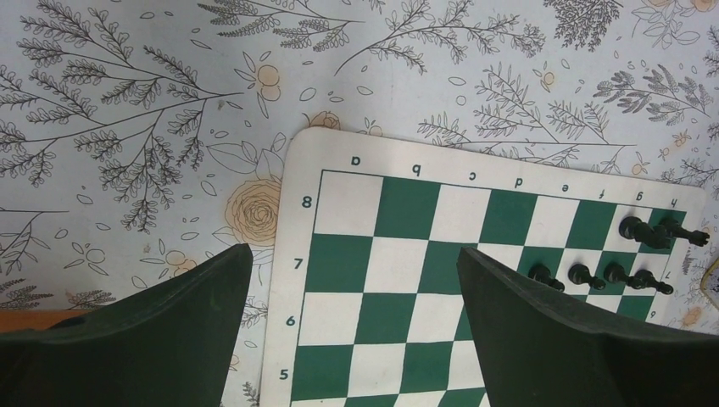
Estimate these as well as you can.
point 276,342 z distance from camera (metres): 0.220
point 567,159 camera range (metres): 0.245
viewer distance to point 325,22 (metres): 0.183
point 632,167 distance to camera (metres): 0.263
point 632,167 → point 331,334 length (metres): 0.245
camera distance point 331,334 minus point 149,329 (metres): 0.151
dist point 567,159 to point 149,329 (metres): 0.257
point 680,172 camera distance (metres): 0.277
